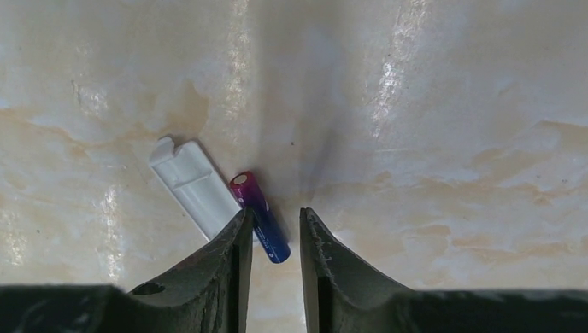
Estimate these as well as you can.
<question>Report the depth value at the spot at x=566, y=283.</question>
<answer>17.0 centimeters</answer>
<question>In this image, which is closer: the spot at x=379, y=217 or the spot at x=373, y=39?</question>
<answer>the spot at x=373, y=39</answer>
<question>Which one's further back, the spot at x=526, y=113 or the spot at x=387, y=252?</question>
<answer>the spot at x=387, y=252</answer>
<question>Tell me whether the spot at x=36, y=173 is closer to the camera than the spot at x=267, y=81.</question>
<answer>nope</answer>
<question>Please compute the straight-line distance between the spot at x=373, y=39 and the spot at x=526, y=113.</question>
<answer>6.0 centimeters</answer>
